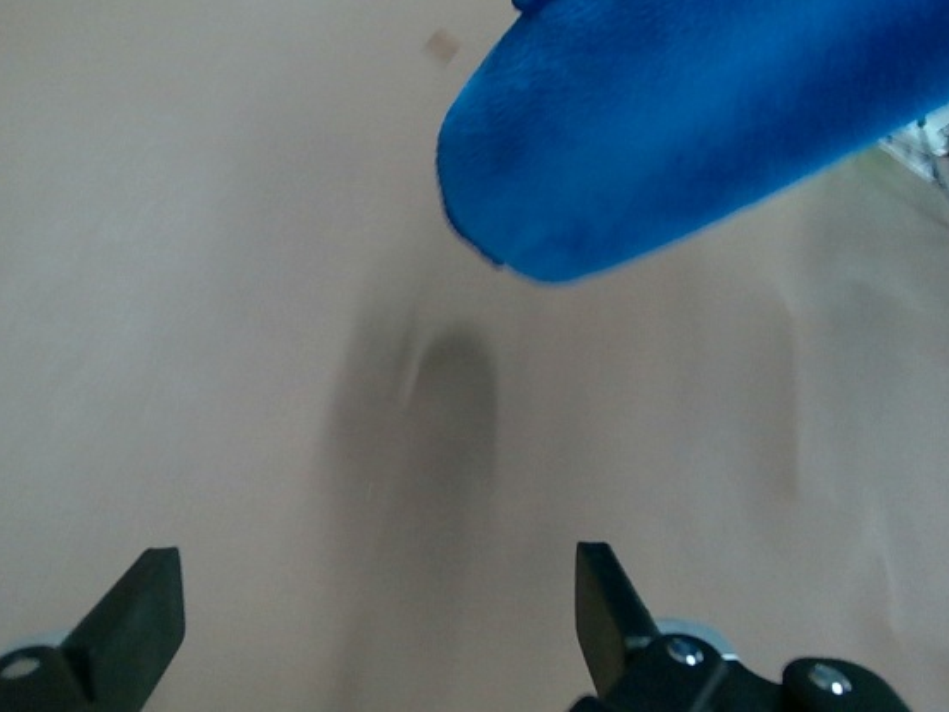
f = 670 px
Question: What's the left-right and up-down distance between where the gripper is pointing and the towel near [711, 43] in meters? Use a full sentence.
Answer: Depth aside, aligning with the towel near [711, 43] needs a move of 0.109 m to the right and 0.147 m up.

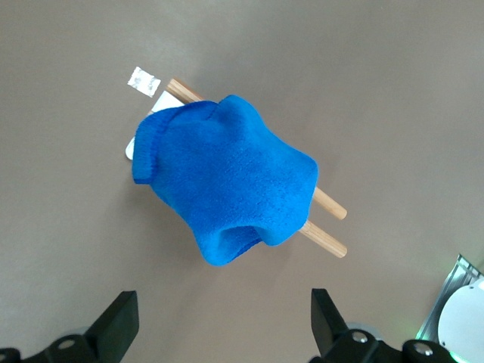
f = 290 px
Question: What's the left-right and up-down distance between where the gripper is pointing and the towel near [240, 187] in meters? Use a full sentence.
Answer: Depth aside, aligning with the towel near [240, 187] needs a move of 0.008 m to the right and 0.057 m up.

